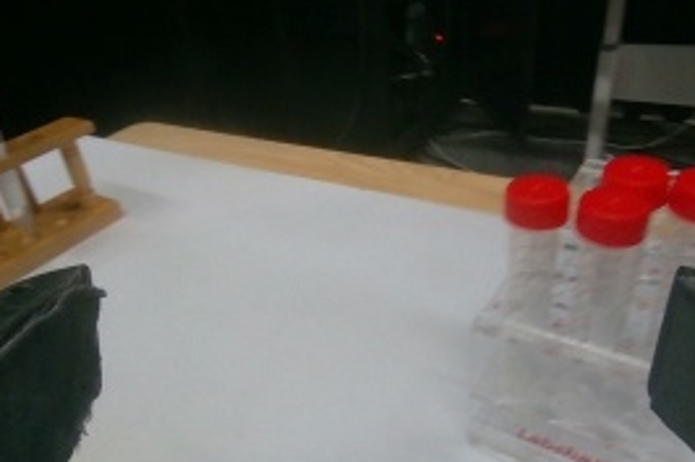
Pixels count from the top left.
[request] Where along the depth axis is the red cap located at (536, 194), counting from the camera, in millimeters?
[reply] about 184 millimeters
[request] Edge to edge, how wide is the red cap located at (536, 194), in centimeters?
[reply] about 1.9 centimeters
